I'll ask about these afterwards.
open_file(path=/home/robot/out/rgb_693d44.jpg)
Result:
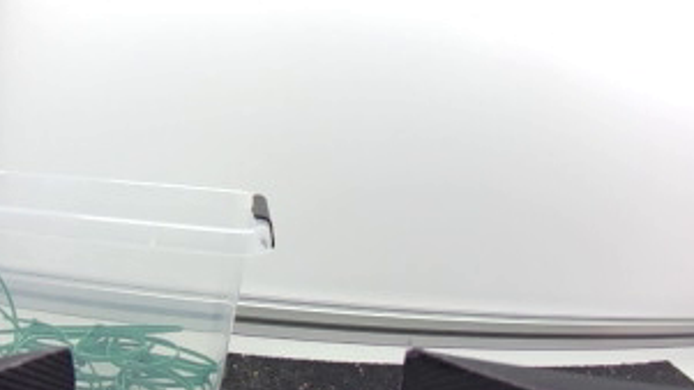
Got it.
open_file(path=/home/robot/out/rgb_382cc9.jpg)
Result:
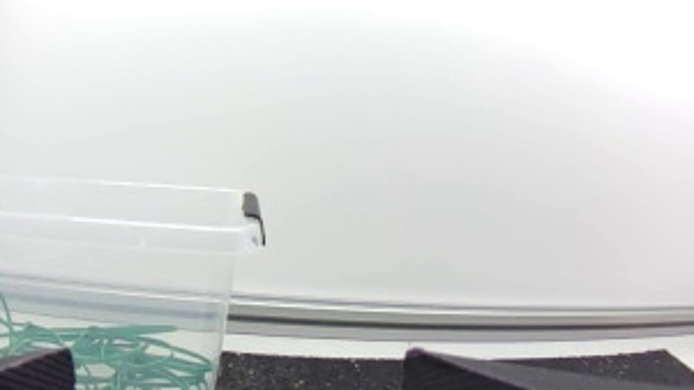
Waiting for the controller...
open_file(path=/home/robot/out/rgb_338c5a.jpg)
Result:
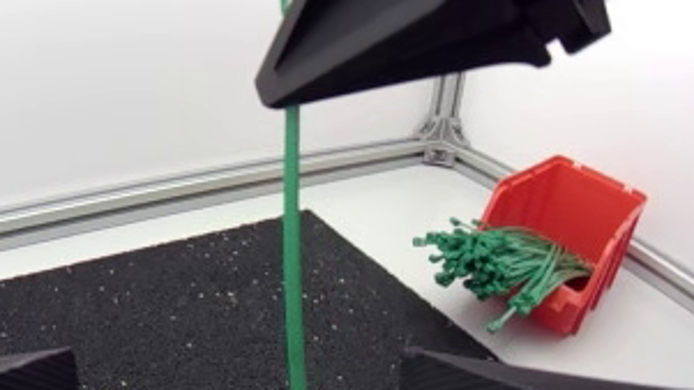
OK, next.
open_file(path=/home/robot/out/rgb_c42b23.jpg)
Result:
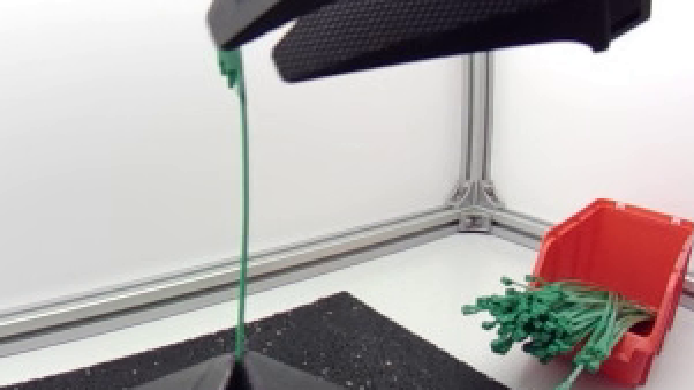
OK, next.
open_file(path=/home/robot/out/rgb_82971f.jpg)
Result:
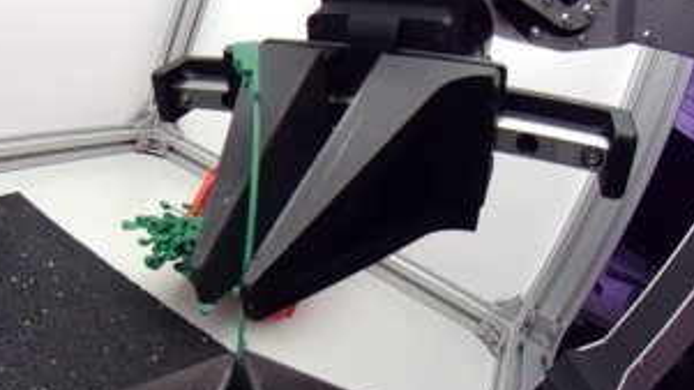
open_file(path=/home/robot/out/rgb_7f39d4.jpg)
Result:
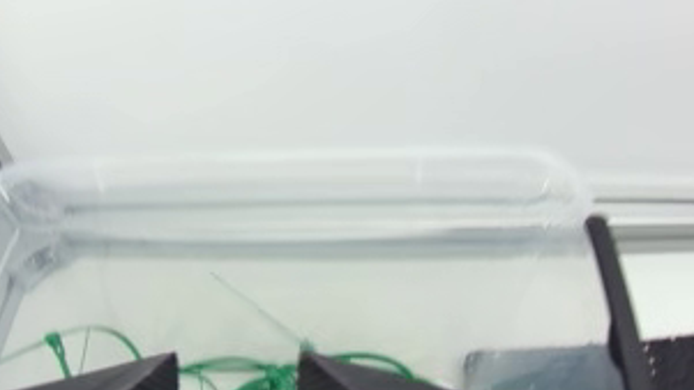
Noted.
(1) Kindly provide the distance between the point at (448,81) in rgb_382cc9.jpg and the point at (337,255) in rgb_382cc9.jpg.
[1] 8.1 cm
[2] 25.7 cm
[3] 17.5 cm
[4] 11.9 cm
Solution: [2]
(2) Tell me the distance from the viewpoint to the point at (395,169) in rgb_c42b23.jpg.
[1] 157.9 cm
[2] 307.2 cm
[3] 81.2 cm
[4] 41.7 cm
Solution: [3]
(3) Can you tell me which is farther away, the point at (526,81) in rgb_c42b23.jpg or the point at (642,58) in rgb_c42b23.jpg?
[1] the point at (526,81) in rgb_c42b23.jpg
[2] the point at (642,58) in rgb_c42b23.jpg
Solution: [1]
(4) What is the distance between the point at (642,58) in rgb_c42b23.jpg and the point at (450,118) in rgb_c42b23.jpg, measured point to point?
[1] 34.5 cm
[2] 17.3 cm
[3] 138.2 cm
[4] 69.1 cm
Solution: [1]
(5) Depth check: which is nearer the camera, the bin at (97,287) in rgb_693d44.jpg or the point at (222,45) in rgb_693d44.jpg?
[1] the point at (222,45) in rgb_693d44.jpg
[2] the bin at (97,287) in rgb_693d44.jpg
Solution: [2]
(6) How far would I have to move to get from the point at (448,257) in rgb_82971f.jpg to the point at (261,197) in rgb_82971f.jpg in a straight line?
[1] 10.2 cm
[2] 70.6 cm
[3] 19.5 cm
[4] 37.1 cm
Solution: [2]
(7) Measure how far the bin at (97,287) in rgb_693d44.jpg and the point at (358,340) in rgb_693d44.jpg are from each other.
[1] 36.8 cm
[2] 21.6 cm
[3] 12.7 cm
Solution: [1]
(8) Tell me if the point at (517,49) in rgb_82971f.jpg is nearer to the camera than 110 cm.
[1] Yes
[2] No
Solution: [1]
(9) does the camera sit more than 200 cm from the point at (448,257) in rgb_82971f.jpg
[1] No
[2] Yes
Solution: [1]
